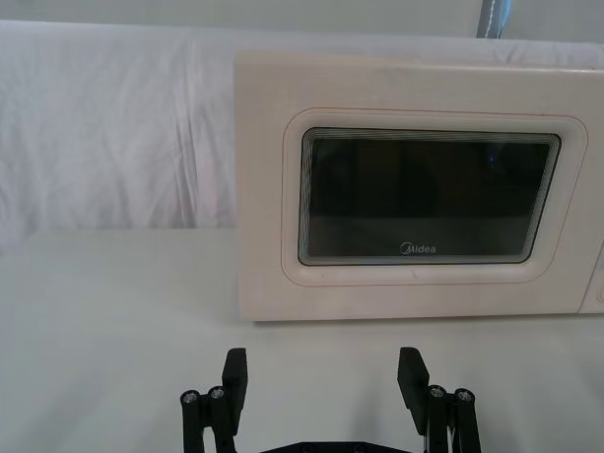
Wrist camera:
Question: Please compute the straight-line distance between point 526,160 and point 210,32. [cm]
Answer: Around 49.1cm, point to point.

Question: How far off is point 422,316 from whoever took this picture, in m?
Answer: It's 0.392m away.

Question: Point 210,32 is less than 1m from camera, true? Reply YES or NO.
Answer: YES.

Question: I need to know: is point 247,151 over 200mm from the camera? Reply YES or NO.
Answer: YES.

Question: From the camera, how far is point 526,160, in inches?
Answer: The camera is 13.4in from point 526,160.

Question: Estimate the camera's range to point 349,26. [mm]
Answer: It's roughly 848mm from the lens.

